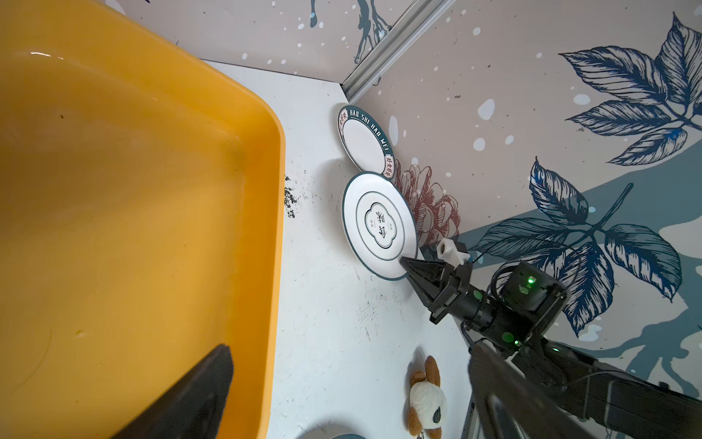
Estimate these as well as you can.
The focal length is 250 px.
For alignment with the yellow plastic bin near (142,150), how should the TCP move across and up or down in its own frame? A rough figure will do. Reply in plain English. Shift it 0.21 meters left and 0.03 meters up.
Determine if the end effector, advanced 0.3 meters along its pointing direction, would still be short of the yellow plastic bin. No.
